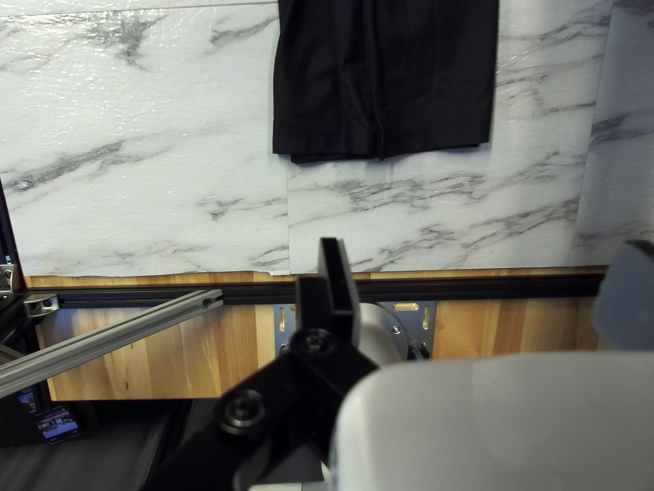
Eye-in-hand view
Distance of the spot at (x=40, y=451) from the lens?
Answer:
The spot at (x=40, y=451) lies at roughly 38.5in from the camera.
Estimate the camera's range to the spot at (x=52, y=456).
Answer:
Judging by eye, the spot at (x=52, y=456) is 38.1in from the camera.
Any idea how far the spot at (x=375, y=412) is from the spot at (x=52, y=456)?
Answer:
Between the spot at (x=375, y=412) and the spot at (x=52, y=456), the distance is 45.6in.
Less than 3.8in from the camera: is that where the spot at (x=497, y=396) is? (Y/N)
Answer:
Y
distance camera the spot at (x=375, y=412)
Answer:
From the lens, the spot at (x=375, y=412) is about 2.9in away.
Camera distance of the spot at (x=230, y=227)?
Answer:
Measured from the camera, the spot at (x=230, y=227) is 20.3in away.
